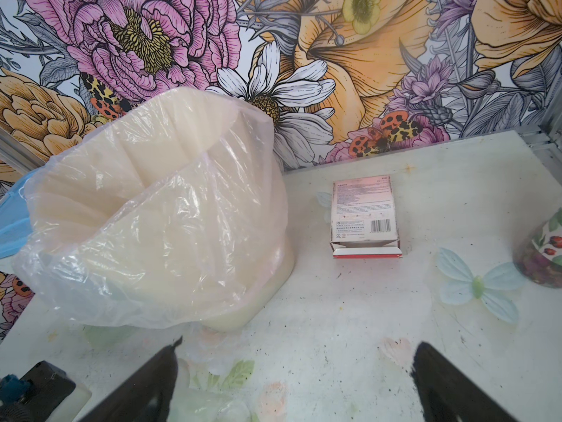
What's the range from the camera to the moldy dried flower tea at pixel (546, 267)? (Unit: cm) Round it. It's about 26 cm away.
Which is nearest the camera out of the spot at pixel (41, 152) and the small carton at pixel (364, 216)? The small carton at pixel (364, 216) is nearer.
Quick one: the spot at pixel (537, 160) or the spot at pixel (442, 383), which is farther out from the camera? It's the spot at pixel (537, 160).
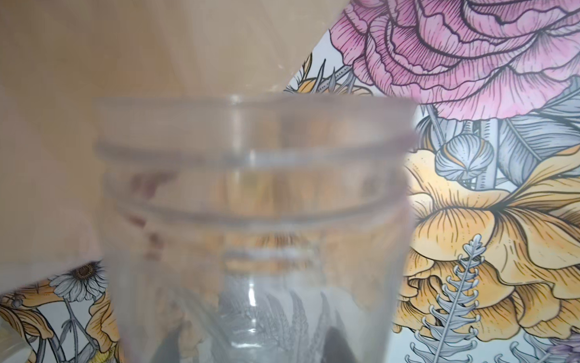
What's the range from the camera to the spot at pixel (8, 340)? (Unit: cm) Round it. It's about 24 cm away.
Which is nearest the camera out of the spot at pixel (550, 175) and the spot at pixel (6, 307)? The spot at pixel (550, 175) is nearer.
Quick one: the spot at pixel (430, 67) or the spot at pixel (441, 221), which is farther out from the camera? It's the spot at pixel (441, 221).
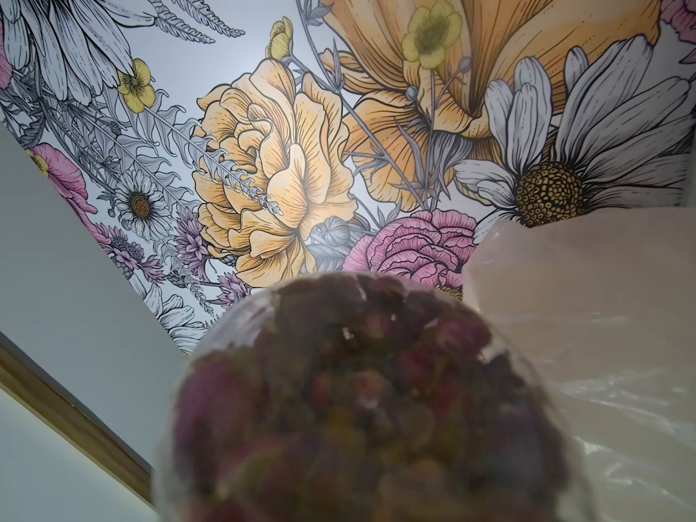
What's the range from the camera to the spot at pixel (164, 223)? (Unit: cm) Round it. It's about 54 cm away.
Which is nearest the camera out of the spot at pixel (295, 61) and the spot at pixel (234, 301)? The spot at pixel (295, 61) is nearer.
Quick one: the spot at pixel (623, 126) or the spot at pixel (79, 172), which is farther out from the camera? It's the spot at pixel (79, 172).
